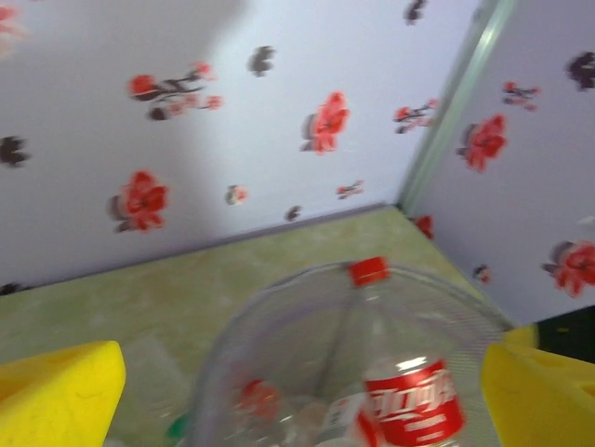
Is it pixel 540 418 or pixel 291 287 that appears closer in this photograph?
pixel 540 418

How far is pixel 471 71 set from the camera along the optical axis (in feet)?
2.266

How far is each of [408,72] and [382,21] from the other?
121mm

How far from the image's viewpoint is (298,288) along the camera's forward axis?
308 mm

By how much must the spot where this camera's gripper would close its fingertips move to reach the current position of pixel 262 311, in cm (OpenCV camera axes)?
(-2.9, 4.0, 19.4)

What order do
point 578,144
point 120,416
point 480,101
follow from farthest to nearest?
point 480,101, point 578,144, point 120,416

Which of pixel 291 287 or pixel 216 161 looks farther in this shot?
pixel 216 161

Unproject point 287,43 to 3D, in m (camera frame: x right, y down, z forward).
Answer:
(-0.014, -0.253, 0.512)

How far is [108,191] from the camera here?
0.525 metres

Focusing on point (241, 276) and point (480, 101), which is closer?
point (241, 276)

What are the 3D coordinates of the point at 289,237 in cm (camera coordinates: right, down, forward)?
(-1.6, 2.8, 73.1)

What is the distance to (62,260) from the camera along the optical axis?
1.829 ft

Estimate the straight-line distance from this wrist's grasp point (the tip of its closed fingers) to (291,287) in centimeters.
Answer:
21.1

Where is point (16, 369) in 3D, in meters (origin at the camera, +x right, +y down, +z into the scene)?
(-0.057, 0.030, 0.074)

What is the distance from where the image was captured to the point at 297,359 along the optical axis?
32.6 centimetres

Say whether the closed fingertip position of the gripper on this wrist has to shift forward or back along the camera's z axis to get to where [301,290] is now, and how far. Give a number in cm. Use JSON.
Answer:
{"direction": "forward", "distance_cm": 21.4}

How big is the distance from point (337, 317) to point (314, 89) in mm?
396

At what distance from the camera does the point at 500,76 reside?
0.662 meters

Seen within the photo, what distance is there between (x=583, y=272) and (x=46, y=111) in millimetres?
825

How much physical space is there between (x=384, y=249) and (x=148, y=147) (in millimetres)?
485

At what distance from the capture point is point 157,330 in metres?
0.532

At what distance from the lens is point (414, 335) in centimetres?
29.4

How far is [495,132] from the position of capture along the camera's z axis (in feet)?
2.267

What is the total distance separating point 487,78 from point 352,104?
27.3cm

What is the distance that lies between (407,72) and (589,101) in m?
0.282

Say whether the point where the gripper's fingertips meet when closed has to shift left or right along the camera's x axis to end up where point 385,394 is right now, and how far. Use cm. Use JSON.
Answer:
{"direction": "right", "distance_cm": 5.9}

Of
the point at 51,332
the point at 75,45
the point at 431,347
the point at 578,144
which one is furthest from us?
the point at 578,144
